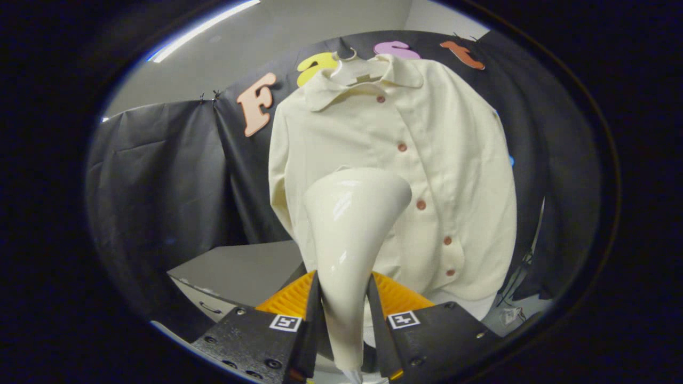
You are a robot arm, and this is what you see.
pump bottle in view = nope
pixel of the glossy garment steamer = [349, 235]
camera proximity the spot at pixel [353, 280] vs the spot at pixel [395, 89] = spot at pixel [353, 280]
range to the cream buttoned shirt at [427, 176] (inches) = 8.7
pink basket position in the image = can't see any pink basket
